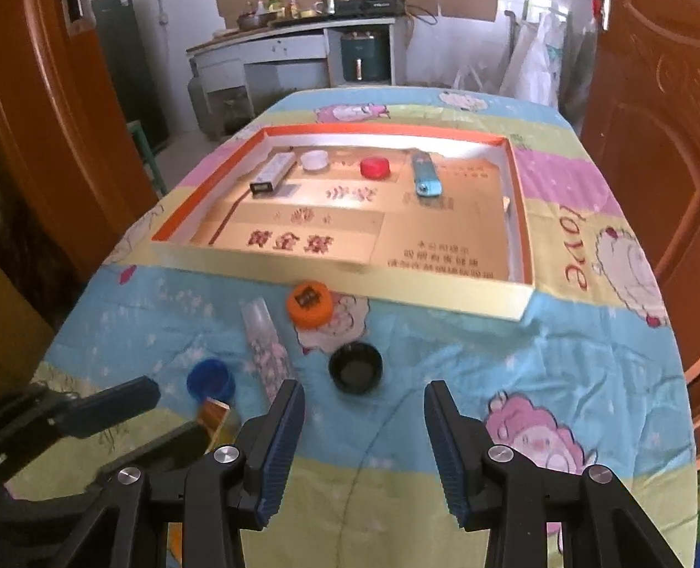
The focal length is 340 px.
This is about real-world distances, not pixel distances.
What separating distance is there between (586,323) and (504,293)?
2.97 inches

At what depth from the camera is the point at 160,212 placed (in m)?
0.345

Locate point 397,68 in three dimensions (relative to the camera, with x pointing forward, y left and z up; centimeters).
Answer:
(146.8, -22.3, 110.0)

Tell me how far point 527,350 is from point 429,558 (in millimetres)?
134

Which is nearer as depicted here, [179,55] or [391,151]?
[391,151]

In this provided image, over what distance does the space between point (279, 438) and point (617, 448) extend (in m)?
0.189

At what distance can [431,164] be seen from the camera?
12.42 inches

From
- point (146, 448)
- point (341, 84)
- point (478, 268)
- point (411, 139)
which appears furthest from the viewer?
point (341, 84)

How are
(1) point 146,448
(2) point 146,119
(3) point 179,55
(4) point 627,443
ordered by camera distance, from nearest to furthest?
(1) point 146,448 < (4) point 627,443 < (3) point 179,55 < (2) point 146,119

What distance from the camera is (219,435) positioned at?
16.1 centimetres

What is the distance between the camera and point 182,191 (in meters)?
0.370

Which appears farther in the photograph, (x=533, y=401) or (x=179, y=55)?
(x=179, y=55)

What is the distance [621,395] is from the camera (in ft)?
0.511

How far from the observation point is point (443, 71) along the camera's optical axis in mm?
1703

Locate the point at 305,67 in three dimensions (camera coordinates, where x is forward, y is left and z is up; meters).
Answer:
(1.736, 0.280, 1.304)

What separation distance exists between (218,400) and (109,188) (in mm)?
285

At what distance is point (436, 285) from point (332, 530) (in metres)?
0.151

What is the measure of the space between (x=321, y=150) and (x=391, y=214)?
0.142 meters

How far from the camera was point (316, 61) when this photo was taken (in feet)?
5.588

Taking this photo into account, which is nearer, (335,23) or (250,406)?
(250,406)

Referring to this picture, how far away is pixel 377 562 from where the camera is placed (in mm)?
121

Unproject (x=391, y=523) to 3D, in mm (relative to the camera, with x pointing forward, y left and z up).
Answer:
(134, -19, -115)

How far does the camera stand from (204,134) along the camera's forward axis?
234.6 cm
